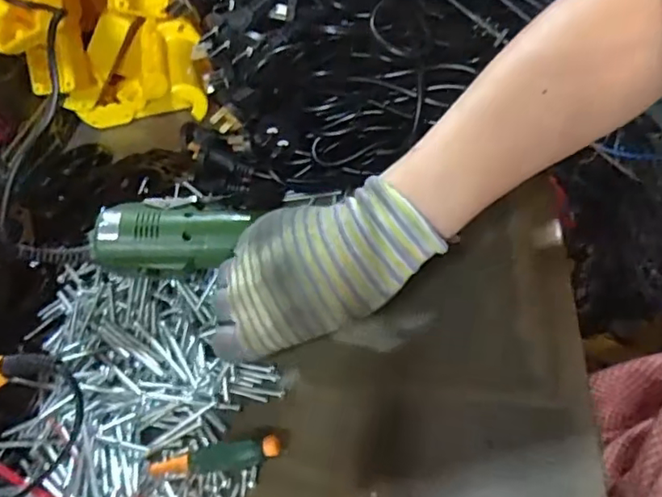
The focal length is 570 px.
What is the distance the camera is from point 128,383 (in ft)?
1.168

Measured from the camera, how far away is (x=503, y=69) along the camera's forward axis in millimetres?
325

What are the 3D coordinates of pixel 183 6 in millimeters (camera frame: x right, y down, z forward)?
(-111, -182, 427)

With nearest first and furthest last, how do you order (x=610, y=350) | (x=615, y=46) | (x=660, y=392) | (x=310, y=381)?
(x=615, y=46) → (x=310, y=381) → (x=660, y=392) → (x=610, y=350)

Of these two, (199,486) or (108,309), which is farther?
(108,309)

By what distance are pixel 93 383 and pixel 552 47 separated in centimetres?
34.0

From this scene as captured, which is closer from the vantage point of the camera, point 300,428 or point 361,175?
point 300,428

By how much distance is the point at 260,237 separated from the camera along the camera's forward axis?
12.85 inches

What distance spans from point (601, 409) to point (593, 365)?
0.636 m

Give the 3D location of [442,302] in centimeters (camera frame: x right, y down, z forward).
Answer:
(7.5, 3.6, 38.0)

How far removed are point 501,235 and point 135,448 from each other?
284 mm

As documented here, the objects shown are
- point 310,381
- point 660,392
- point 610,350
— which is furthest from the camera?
point 610,350

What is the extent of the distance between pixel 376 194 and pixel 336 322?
0.076 metres

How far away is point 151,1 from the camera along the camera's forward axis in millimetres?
466

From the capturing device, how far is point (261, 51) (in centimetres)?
38.0

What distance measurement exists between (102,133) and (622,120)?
0.475 metres

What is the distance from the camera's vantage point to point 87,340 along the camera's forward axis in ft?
1.234

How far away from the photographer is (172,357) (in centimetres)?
35.7

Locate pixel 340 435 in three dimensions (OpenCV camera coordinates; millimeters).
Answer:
(5, 110, 333)

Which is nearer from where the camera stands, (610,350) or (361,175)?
(361,175)

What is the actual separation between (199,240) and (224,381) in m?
0.095

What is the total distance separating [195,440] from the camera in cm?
34.4

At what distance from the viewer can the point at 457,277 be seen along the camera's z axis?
1.300 ft
